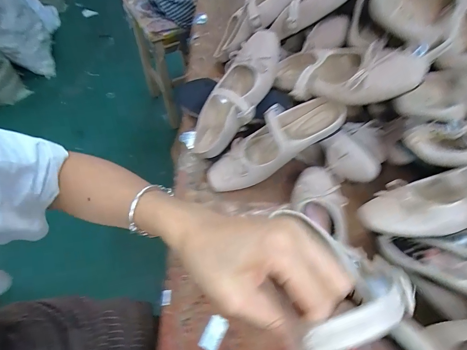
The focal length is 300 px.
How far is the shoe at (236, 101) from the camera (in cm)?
50.4
